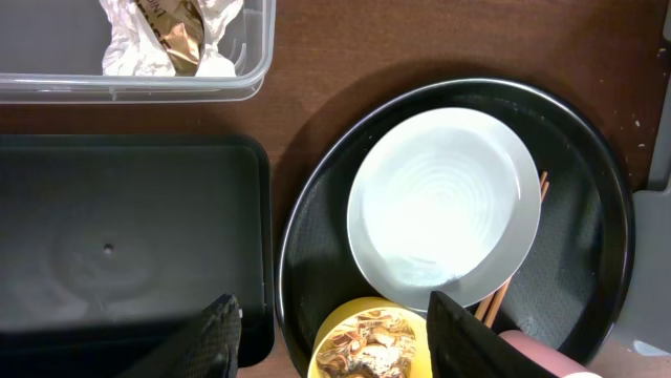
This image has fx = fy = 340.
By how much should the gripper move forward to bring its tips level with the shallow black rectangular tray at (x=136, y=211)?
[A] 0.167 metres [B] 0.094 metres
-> A
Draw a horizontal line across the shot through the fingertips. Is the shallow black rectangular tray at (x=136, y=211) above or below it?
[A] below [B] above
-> B
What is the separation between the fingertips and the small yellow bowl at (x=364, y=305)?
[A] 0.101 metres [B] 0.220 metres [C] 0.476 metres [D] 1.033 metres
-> B
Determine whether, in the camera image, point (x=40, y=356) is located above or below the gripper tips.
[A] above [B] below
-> B
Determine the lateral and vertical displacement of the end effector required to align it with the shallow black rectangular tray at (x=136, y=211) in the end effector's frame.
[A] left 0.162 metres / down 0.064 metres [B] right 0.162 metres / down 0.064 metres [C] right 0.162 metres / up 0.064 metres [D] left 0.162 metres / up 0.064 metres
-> A
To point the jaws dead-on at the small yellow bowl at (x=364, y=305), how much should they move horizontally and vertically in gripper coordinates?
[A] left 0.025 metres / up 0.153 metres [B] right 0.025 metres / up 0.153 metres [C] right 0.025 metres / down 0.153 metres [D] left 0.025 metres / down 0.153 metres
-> C
